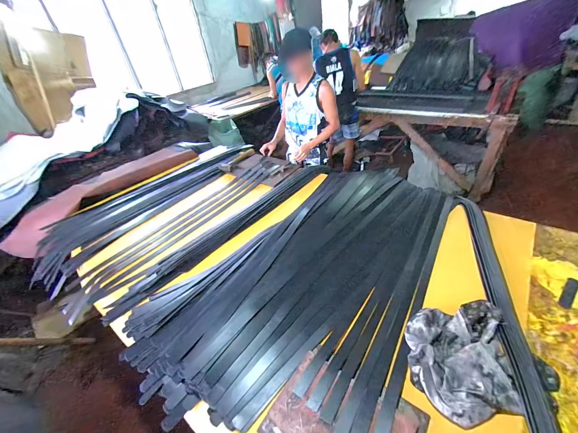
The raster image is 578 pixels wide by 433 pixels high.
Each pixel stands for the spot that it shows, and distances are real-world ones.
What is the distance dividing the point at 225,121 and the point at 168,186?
4.782 ft

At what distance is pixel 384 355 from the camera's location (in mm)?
646

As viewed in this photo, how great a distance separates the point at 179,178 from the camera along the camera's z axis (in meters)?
1.57

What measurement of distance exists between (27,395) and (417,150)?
3121mm

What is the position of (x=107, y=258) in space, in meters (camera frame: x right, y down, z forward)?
(-0.823, 0.188, 1.149)

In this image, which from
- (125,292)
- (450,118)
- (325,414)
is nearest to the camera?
(325,414)

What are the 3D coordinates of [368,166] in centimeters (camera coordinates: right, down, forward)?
(85.6, -53.9, 274.1)

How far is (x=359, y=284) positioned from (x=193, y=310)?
1.706 feet

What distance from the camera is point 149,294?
0.91m

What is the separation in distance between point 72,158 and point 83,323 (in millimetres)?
1190

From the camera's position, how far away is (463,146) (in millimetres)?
2080

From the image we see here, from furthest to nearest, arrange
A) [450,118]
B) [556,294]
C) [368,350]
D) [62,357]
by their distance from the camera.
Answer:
[450,118], [62,357], [556,294], [368,350]

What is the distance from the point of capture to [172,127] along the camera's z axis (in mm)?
2302

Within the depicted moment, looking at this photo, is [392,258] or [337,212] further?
[337,212]

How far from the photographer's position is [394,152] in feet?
8.62

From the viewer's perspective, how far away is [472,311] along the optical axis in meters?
0.70

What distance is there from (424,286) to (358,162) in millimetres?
2126

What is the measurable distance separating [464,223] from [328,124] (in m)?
0.98

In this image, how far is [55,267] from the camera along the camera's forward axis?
1.10 metres

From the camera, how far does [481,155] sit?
80.09 inches

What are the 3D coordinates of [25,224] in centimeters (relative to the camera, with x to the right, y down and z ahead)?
(-136.1, 4.0, 130.7)

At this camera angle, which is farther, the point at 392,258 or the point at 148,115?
the point at 148,115
